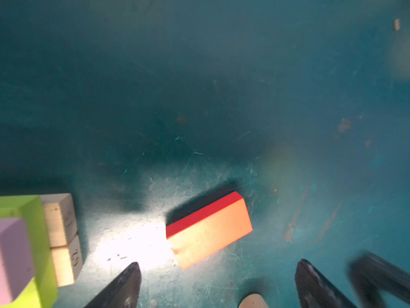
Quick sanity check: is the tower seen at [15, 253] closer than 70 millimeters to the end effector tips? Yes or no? no
